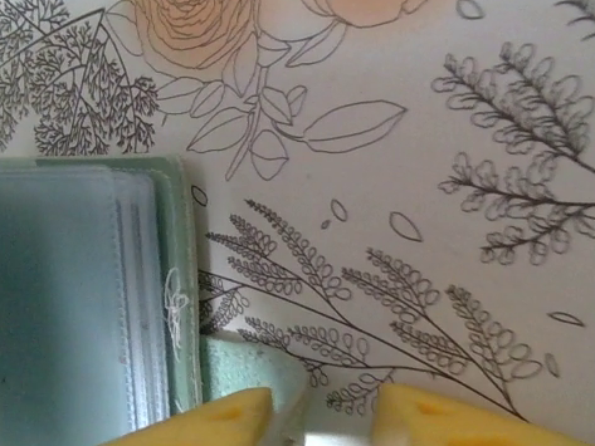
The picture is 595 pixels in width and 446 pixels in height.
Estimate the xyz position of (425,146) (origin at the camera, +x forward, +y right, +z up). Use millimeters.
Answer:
(82, 22, 13)

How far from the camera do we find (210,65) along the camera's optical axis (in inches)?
4.11

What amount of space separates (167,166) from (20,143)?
0.212 ft

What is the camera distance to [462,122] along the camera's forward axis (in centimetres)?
7.8

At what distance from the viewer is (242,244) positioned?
10.5 centimetres

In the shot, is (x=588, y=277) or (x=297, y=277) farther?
(x=297, y=277)

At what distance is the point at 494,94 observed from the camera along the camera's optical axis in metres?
0.075

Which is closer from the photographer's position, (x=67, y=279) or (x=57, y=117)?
(x=67, y=279)

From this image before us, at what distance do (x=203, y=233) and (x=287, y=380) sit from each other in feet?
0.121

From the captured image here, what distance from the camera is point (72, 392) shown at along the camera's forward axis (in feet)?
0.363

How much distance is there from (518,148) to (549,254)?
0.017m

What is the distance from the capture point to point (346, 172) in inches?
3.56

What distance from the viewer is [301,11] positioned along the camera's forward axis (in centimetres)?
9.2

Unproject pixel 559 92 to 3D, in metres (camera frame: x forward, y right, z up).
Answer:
(0.070, 0.039, 0.019)

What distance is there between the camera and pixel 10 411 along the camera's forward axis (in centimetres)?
11.6

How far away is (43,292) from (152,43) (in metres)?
0.060

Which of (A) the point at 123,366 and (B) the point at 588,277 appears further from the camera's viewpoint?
(A) the point at 123,366

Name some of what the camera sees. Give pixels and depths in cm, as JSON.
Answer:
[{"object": "holder", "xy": [59, 298], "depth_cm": 10.8}, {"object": "floral tabletop", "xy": [510, 86], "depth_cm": 7.4}]
